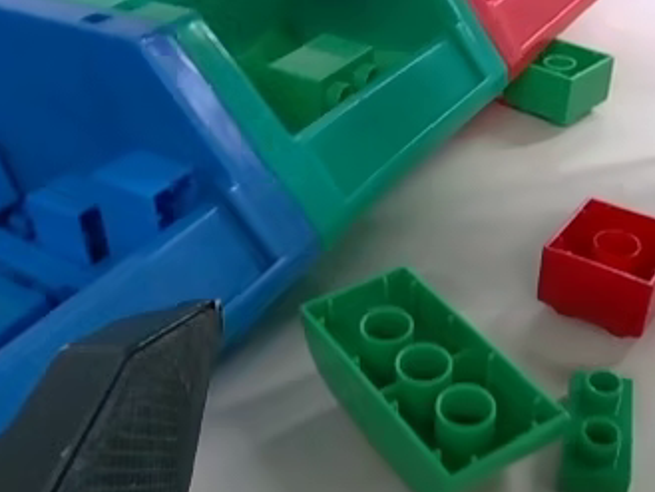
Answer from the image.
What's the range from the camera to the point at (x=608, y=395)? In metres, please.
0.176 m
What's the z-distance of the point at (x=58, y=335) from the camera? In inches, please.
6.4 in
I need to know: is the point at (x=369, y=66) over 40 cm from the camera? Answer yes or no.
no
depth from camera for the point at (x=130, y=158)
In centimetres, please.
20.7 cm
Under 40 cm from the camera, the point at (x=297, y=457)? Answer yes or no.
yes
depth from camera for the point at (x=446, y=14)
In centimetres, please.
27.6 cm
